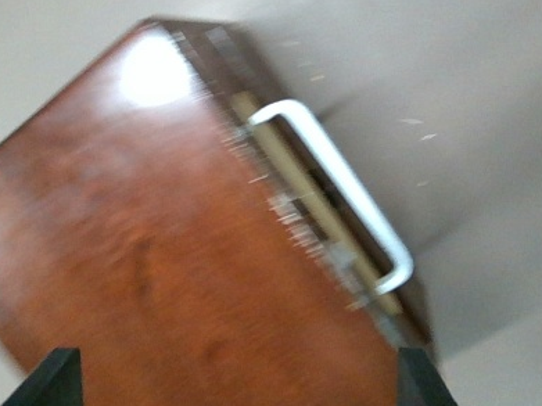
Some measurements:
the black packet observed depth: Not in this picture.
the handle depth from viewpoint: 0.389 m.
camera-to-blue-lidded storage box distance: Not in view.
